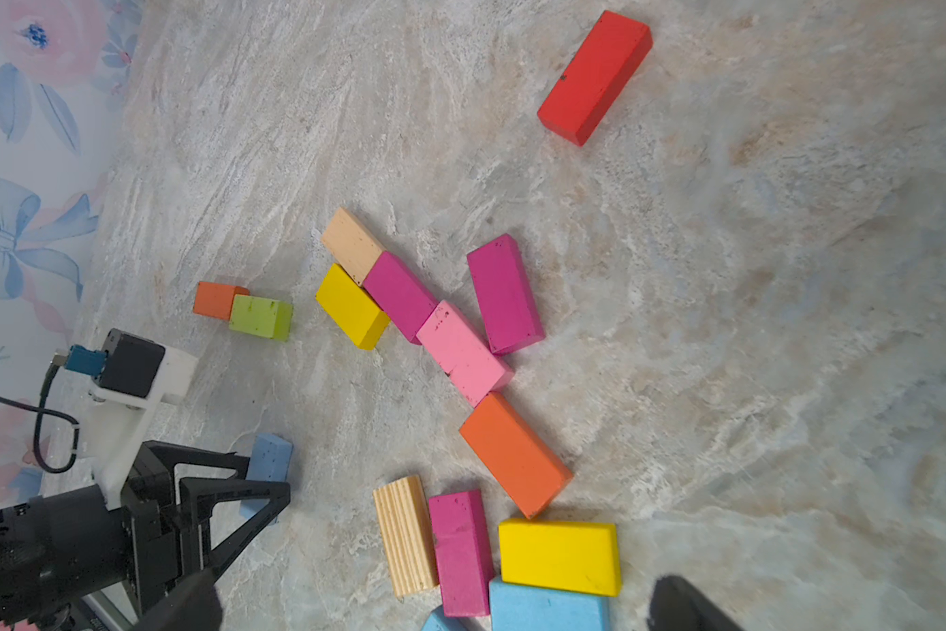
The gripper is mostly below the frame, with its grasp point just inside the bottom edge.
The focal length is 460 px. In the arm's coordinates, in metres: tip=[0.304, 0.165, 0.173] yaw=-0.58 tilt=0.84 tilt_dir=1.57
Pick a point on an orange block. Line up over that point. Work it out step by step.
Orange block: at (216, 300)
Where the gripper would land: (613, 510)
Error right in the picture ≈ -0.327 m
Error up in the picture ≈ 0.148 m
Picture right, in the arm's axes = (cos(yaw), sin(yaw)) = (cos(-0.58), sin(-0.58)) = (0.836, -0.548)
Picture up, in the arm's axes = (-sin(yaw), cos(yaw)) = (0.548, 0.836)
Move = error right · picture right + error up · picture up = -0.327 · (0.836, -0.548) + 0.148 · (0.548, 0.836) = (-0.192, 0.303) m
New position = tip + move = (0.304, 0.165) + (-0.192, 0.303) = (0.112, 0.468) m
Distance to move = √((-0.192)² + 0.303²) = 0.359 m
Lined up before moving (within 0.02 m)? 0.359 ≥ 0.02, so no
